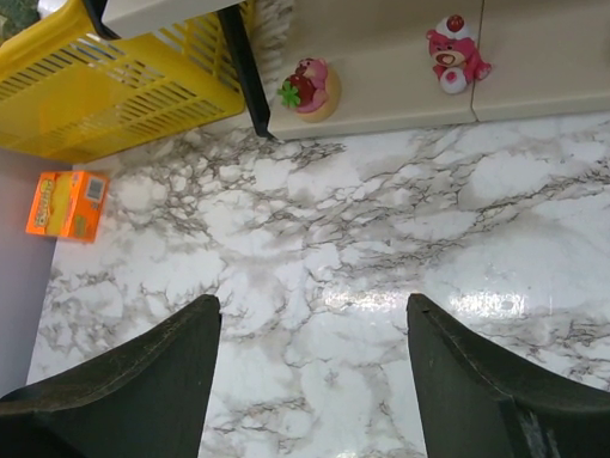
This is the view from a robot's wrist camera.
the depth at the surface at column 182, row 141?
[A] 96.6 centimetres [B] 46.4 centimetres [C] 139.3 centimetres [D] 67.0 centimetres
D
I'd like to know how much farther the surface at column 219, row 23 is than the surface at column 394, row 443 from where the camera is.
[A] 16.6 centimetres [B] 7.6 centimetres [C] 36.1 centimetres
A
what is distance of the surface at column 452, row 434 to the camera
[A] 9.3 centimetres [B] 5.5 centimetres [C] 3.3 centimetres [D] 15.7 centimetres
A
